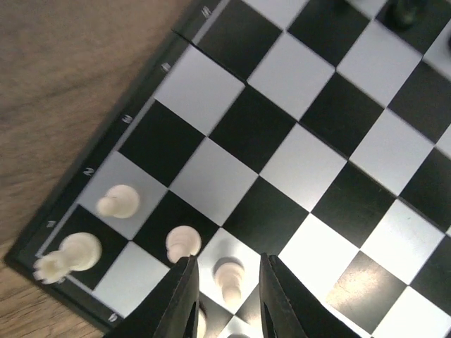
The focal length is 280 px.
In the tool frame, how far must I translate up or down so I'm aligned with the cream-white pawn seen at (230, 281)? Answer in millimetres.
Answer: 28 millimetres down
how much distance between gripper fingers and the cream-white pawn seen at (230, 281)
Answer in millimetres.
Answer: 36 millimetres
